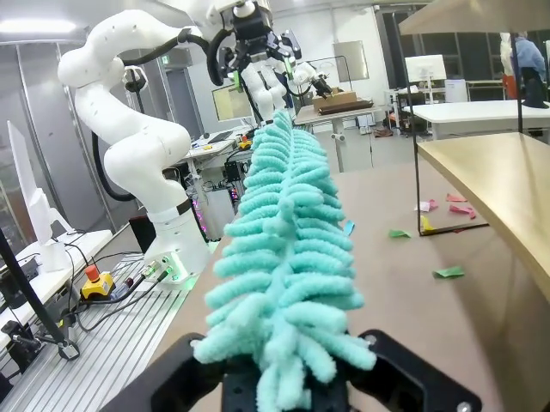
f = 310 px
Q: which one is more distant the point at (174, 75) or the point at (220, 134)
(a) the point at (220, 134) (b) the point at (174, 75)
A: b
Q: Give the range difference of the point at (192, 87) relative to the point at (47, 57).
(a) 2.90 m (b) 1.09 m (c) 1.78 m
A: a
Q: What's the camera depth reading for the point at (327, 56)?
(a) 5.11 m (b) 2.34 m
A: a
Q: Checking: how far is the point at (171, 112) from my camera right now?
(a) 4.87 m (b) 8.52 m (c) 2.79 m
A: a
